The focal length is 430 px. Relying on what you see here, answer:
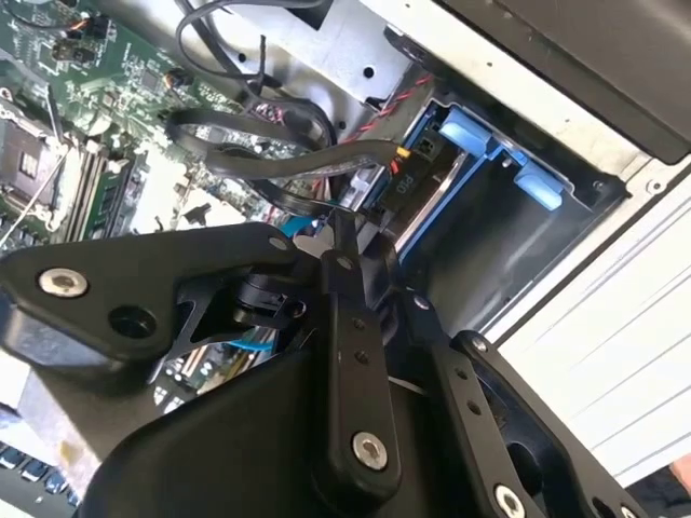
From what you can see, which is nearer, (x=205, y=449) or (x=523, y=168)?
(x=205, y=449)

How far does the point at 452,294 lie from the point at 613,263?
0.156 m

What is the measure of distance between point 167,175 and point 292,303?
0.256 metres

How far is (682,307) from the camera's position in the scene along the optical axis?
0.998 feet

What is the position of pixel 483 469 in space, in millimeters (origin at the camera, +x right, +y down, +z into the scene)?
(24, 36, 73)

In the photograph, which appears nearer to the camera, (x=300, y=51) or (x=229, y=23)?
(x=300, y=51)

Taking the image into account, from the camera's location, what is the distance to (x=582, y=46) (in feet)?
0.373

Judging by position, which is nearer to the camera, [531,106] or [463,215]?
[531,106]

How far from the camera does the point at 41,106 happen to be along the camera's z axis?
0.328 m

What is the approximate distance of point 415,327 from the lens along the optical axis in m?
0.117

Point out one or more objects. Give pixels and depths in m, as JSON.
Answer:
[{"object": "black plug", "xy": [395, 183], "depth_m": 0.155}]

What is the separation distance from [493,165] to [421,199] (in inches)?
5.60

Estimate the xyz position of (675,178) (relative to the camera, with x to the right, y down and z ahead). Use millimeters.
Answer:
(97, -23, 124)

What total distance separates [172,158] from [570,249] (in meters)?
0.281

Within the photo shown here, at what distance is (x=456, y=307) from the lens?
0.692ft

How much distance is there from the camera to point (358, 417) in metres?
0.073

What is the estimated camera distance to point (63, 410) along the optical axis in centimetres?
6.5

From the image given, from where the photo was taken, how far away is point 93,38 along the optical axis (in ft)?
0.969
